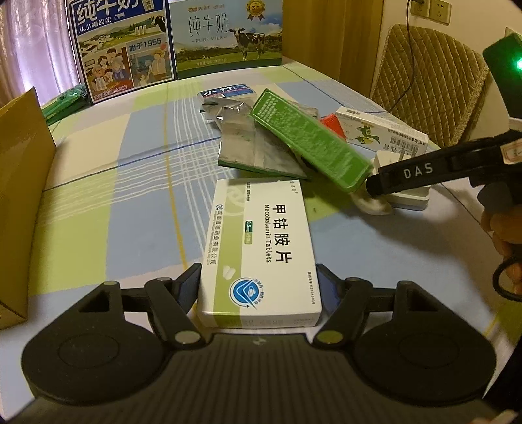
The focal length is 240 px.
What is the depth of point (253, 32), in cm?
48.1
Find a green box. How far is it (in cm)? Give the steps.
Pixel: (310, 142)
Edges: (299, 155), (323, 124)
Apparent size = √((323 - 299)² + (155 - 124)²) = 39 px
Real size ≈ 3.1 cm
Distance from the camera = focal length × real size / apparent size = 240 × 3.1 / 39 = 19.1 cm
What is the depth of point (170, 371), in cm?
4.5
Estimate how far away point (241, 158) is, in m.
0.195
